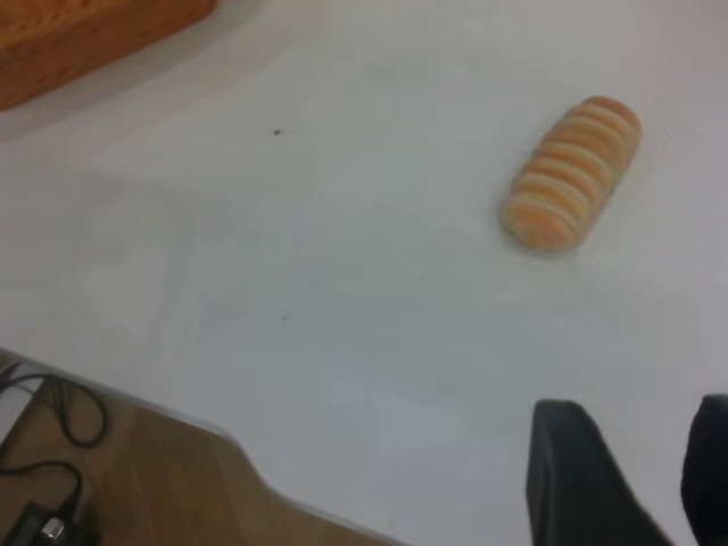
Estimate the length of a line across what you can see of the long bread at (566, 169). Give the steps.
Real size ≈ 6.3 cm
Opposite edges: (535, 150), (609, 197)
Size in pixels = √((609 − 535)² + (197 − 150)²) = 88 px
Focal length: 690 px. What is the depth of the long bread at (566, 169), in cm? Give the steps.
Depth = focal length × real size / size in pixels = 690 × 6.3 / 88 = 49.4 cm
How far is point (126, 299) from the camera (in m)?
0.481
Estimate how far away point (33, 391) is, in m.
1.382
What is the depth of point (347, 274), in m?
0.491
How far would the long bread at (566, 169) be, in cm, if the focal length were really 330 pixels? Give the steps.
Depth = focal length × real size / size in pixels = 330 × 6.3 / 88 = 23.6 cm
